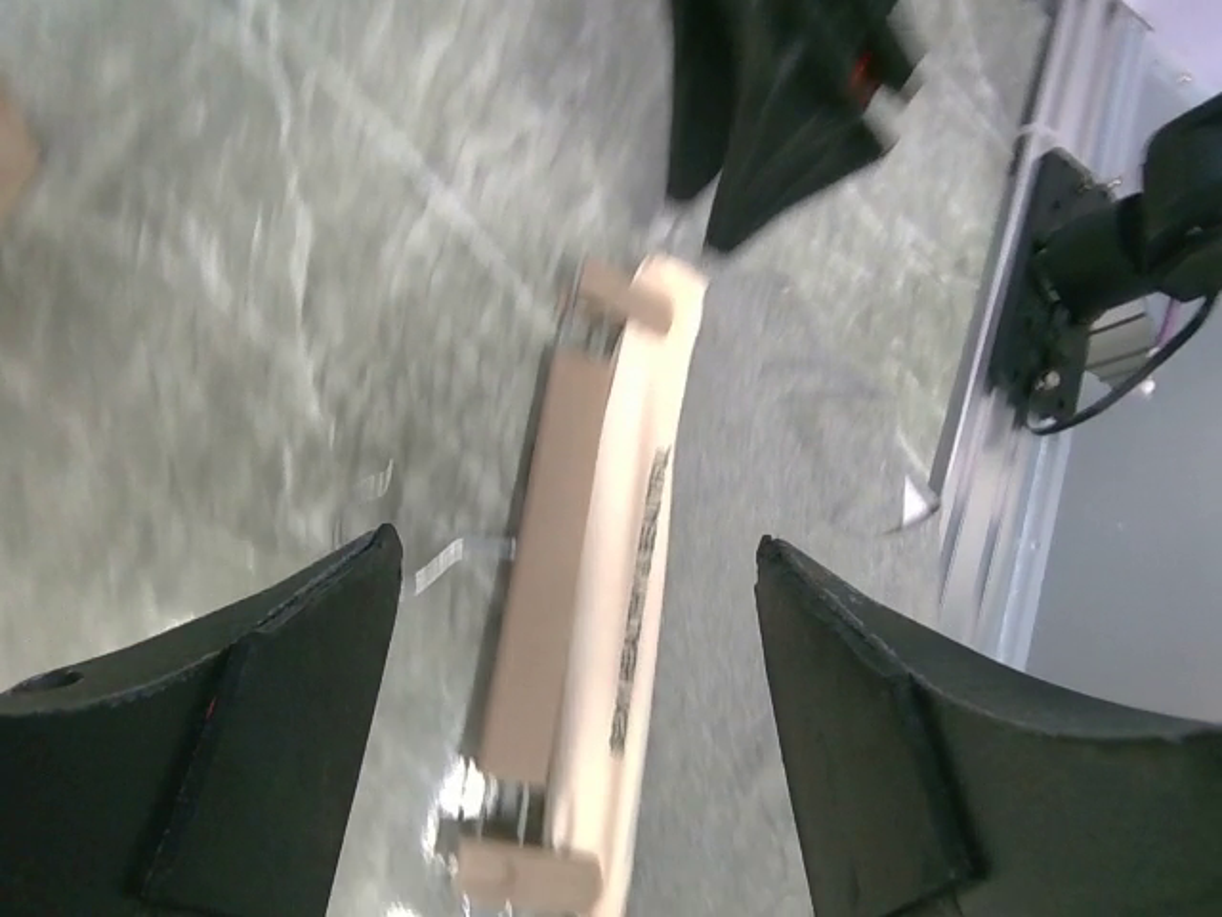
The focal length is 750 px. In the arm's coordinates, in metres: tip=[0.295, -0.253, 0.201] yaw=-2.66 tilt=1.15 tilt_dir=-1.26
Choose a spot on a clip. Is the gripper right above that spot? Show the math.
Clip: at (640, 295)
Where the gripper would land: (438, 599)
Gap right in the picture ≈ 0.089 m
Gap up in the picture ≈ 0.155 m
Picture right, in the arm's axes = (cos(yaw), sin(yaw)) = (cos(-2.66), sin(-2.66)) = (-0.886, -0.463)
Picture up, in the arm's axes = (-sin(yaw), cos(yaw)) = (0.463, -0.886)
Move = gap right · picture right + gap up · picture up = 0.089 · (-0.886, -0.463) + 0.155 · (0.463, -0.886) = (-0.007, -0.179) m
New position = tip + move = (0.295, -0.253) + (-0.007, -0.179) = (0.288, -0.432) m
Length of the move = √((-0.007)² + (-0.179)²) = 0.179 m
Lined up (within 0.02 m)? 0.179 ≥ 0.02, so no
